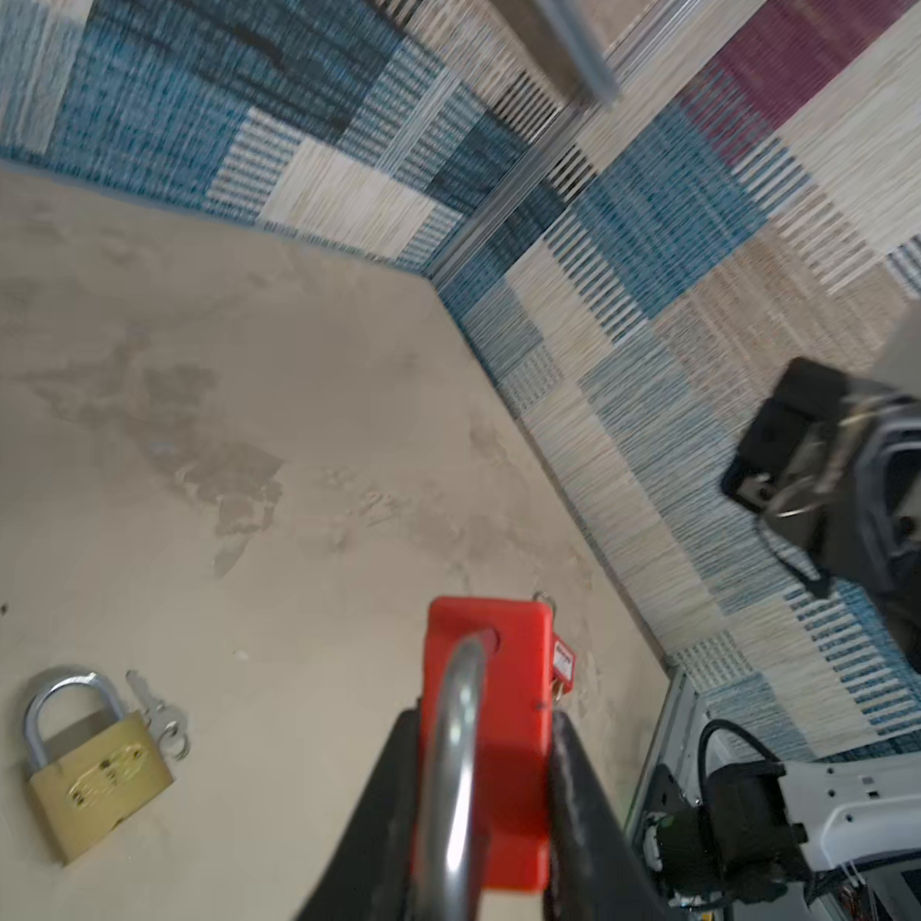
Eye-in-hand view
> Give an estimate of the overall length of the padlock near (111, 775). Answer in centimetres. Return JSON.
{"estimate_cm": 7.4}
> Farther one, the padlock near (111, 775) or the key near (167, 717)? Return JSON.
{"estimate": "key"}
